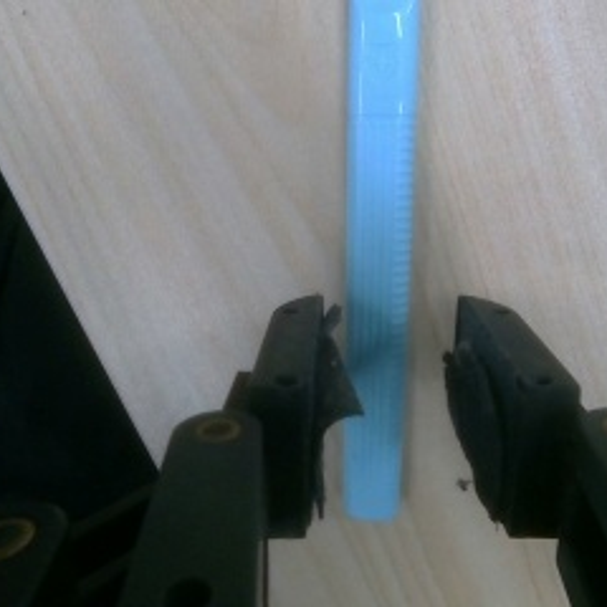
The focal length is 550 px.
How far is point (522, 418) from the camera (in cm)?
6.9
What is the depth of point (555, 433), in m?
0.069
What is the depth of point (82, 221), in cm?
12.2
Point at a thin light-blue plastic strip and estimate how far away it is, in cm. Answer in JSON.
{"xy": [375, 332], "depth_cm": 11.7}
